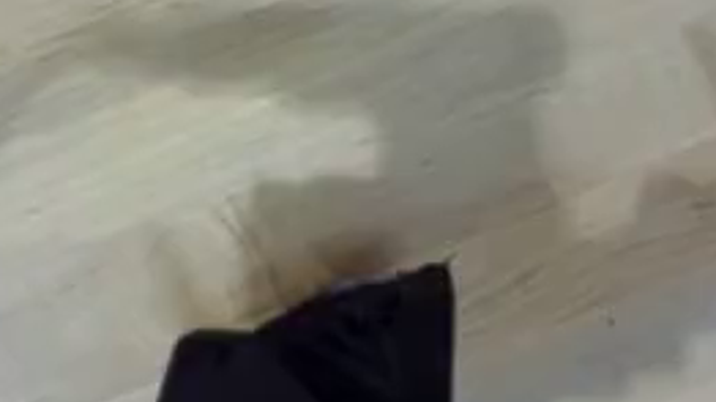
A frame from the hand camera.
[request] i need the depth for the spot at column 662, row 225
(Unit: inches) Digits only.
[reply] 15.1
[request] In this image, is the spot at column 618, row 151 over 10in away from the camera? (yes/no)
[reply] Yes.
[request] Any idea how far the spot at column 143, row 190 is from the spot at column 260, row 9? (Unit: inches) Digits only.
[reply] 3.1
